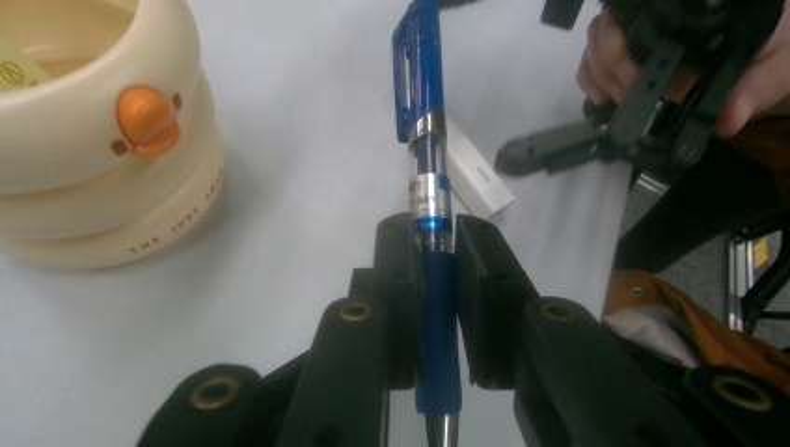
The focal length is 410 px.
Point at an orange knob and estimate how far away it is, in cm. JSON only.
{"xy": [144, 107], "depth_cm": 11.6}
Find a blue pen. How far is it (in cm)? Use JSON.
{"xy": [416, 38], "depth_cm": 10.9}
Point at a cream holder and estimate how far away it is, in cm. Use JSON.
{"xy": [114, 151], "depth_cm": 11.7}
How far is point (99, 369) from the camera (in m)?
0.16
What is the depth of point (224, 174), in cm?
21.2
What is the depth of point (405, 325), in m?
0.07
